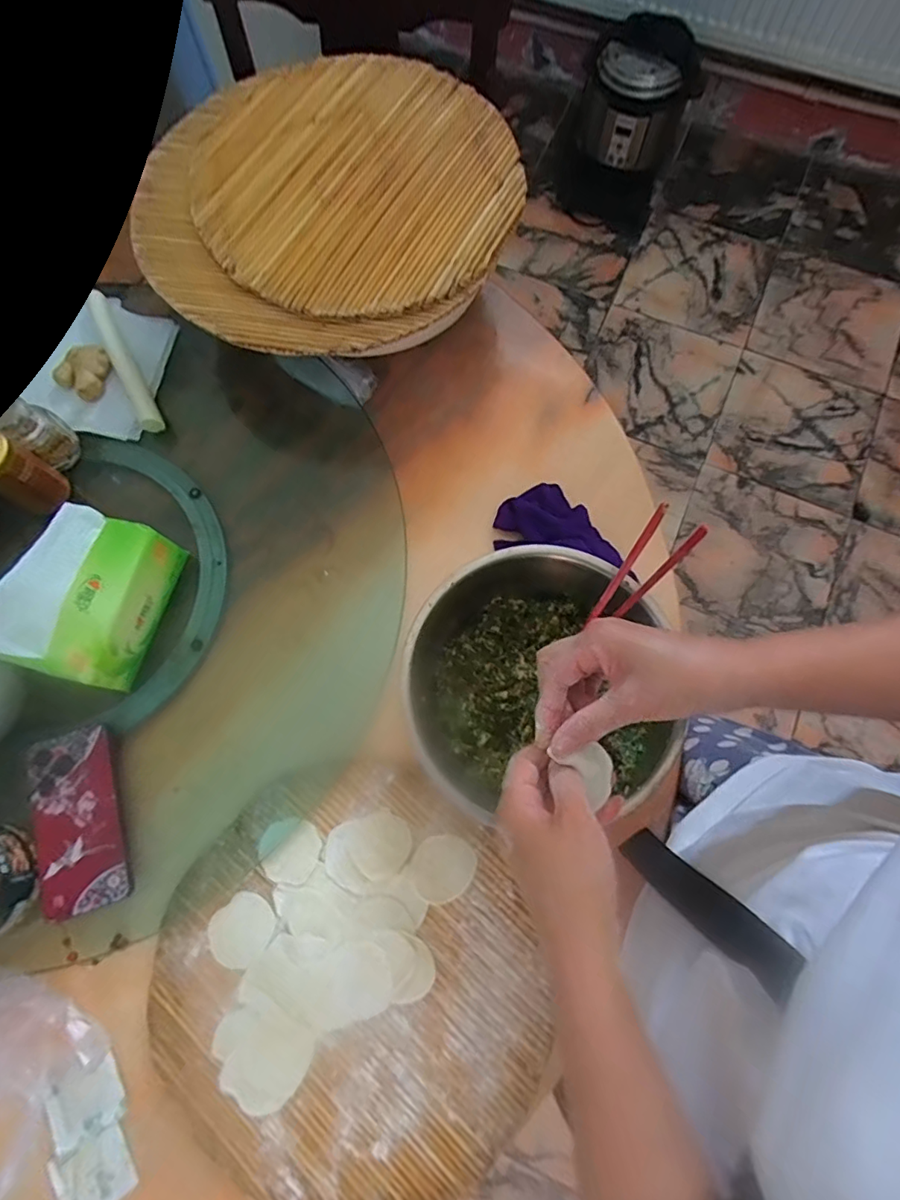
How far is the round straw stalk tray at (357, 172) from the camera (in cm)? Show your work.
Opposite edges: (190, 189), (526, 186)
Actual span ≈ 35.5 cm
Apparent span = √((526 - 190)² + (189 - 186)²) = 336 px
Focal length ≈ 530 px
Distance from the camera = focal length × actual span / apparent span = 530 × 35.5 / 336 = 56.0 cm
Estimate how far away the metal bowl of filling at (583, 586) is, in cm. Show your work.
Opposite edges: (409, 733), (682, 733)
Actual span ≈ 26.2 cm
Apparent span = 682 - 409 = 273 px
Distance from the camera = focal length × actual span / apparent span = 530 × 26.2 / 273 = 50.9 cm
